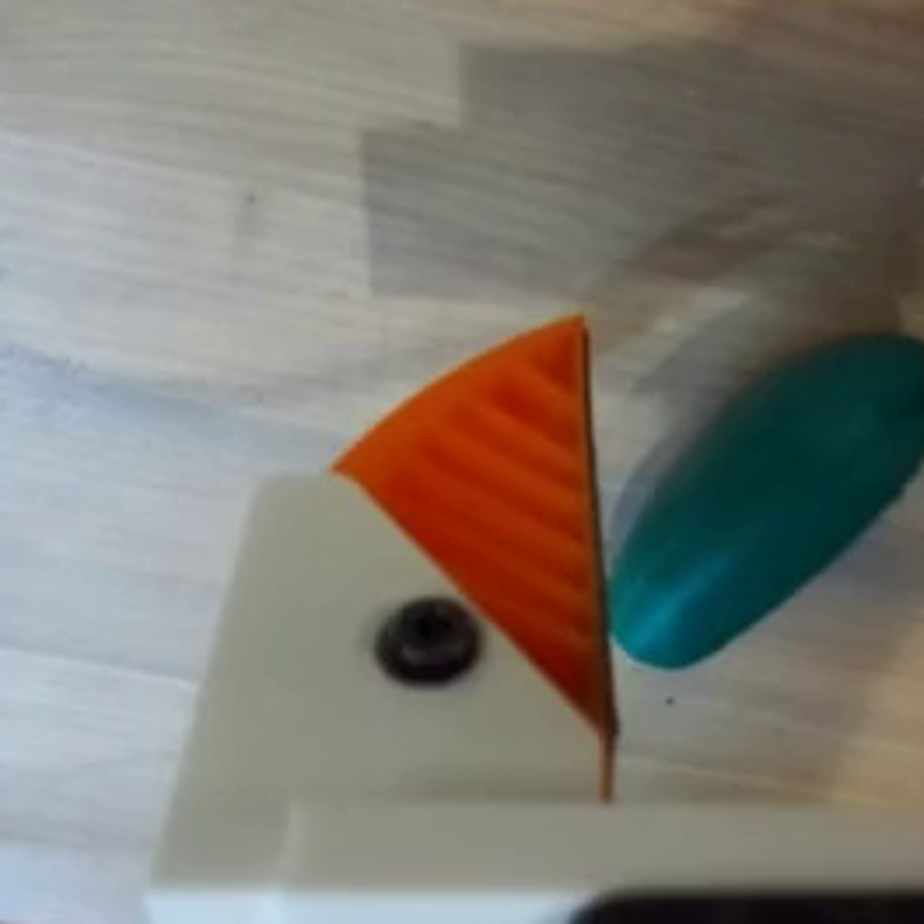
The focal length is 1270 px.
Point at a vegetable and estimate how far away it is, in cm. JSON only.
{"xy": [782, 498], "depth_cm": 22.2}
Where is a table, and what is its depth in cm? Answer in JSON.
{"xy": [5, 145], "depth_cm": 21.2}
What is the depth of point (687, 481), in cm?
23.3
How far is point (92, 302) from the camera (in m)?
0.228
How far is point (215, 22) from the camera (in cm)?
19.9
